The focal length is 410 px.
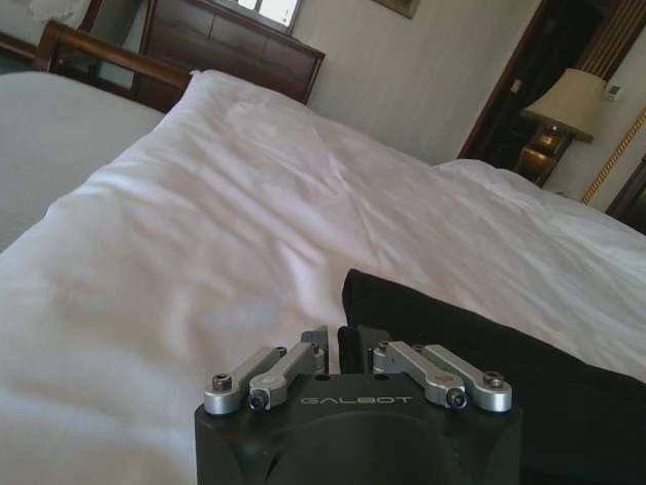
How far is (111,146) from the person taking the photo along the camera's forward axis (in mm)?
917

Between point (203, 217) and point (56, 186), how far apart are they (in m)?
0.465

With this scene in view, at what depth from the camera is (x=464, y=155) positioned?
12.114 ft

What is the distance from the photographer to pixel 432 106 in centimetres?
354.8

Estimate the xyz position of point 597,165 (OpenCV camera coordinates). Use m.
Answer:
(1.594, -0.447, 2.352)

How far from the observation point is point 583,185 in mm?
2402

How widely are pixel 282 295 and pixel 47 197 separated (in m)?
0.529

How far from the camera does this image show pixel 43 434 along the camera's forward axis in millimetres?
148

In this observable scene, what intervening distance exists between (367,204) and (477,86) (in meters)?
3.486

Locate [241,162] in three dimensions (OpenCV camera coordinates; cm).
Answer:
(-11.2, -11.0, 56.1)

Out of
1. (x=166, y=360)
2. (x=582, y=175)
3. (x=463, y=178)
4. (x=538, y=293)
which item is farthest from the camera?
(x=582, y=175)

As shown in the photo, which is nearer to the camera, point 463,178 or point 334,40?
point 463,178

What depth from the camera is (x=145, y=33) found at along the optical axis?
2579 millimetres

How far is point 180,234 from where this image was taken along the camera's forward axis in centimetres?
31.1

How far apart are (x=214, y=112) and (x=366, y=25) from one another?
280.4 cm

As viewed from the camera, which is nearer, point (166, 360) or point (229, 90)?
point (166, 360)

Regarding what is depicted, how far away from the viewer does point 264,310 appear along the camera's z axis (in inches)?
10.84

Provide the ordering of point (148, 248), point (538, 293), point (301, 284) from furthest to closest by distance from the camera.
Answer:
point (538, 293) → point (301, 284) → point (148, 248)

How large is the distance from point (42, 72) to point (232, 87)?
58.7cm

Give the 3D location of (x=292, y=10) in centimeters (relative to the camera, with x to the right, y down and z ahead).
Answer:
(-23.0, -173.0, 303.7)

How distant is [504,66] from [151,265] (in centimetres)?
395.3

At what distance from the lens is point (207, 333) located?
0.232 m

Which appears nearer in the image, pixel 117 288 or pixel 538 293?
pixel 117 288
